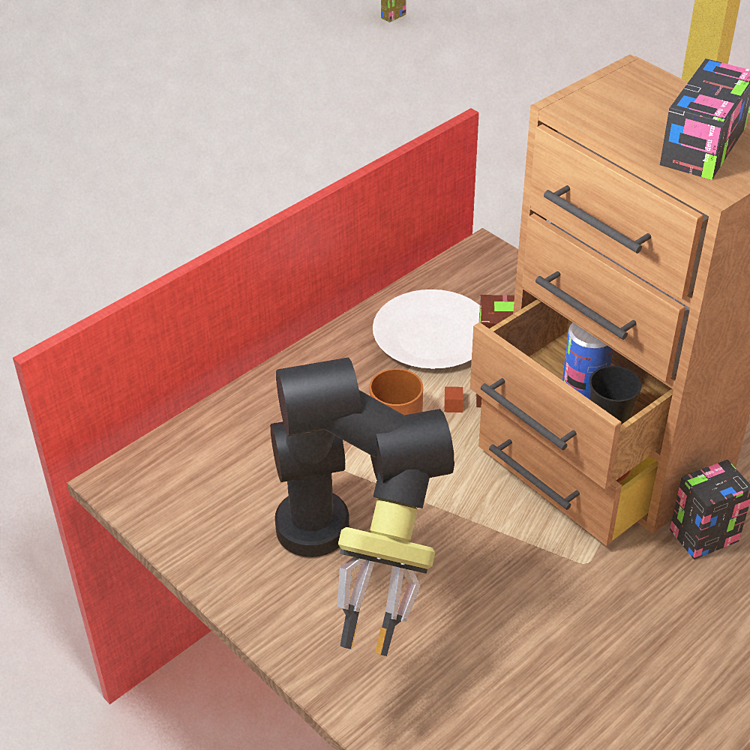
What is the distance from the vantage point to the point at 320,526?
1.93 metres

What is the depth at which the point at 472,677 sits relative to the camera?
5.869ft

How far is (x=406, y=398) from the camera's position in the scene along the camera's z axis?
2.12m

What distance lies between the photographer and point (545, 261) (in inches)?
72.50

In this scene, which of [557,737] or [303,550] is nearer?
[557,737]

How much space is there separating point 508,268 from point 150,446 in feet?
2.46

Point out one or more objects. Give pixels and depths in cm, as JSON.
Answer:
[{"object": "cup", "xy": [615, 391], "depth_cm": 189.7}]

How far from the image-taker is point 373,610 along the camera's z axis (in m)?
1.87

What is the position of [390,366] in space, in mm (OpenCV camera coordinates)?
(26, -15, 2238)

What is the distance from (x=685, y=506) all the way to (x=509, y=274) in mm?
662

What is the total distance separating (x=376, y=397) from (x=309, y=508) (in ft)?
0.92

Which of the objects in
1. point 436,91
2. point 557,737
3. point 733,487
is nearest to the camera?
point 557,737

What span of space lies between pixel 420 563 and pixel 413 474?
0.11 m

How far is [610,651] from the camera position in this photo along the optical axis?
181.8cm

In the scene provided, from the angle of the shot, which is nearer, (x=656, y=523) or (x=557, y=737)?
(x=557, y=737)

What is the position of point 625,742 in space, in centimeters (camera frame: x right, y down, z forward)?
(32.6, 47.7, 171.5)

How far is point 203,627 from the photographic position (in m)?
2.61

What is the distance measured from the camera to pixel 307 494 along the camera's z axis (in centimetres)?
187.7
